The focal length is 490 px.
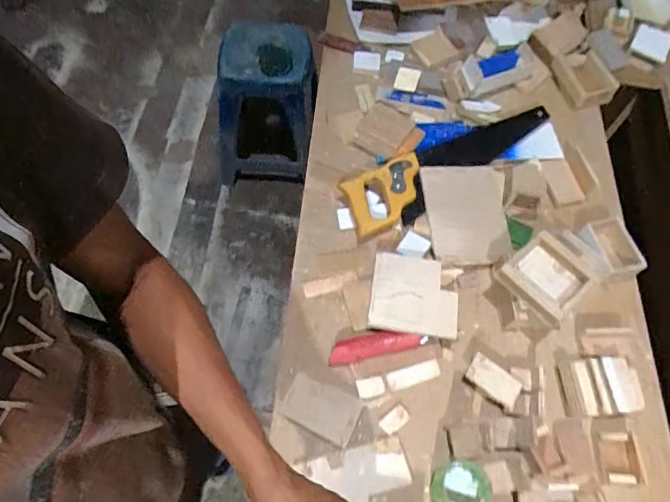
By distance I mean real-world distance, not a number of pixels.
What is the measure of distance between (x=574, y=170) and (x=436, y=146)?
23.0cm

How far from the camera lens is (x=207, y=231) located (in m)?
1.625

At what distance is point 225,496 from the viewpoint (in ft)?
4.136

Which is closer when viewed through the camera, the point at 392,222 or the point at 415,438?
the point at 415,438

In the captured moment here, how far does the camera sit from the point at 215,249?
5.213 ft

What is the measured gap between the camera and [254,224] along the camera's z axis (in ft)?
5.294

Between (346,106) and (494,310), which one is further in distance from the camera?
(346,106)

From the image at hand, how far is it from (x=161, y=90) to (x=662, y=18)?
1613 millimetres

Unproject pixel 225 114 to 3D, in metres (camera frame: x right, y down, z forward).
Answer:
(-0.392, -0.491, 1.756)

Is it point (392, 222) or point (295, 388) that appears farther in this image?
point (392, 222)

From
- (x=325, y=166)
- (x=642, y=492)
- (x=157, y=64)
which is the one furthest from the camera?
(x=157, y=64)

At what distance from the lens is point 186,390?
1.482ft

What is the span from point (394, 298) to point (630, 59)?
0.624m

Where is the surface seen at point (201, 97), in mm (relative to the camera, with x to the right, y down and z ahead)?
(-499, -576, 1828)

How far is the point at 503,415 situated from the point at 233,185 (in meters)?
1.293

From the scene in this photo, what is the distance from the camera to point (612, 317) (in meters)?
0.719

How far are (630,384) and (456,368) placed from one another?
0.224m

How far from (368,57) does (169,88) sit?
120.7cm

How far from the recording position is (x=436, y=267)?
0.701 m

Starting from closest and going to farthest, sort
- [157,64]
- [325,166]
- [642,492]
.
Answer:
[642,492] → [325,166] → [157,64]

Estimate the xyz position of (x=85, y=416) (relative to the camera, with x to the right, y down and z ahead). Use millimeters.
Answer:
(-154, 102, 301)

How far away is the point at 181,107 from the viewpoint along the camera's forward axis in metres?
1.830

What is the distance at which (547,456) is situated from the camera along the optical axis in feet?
2.013
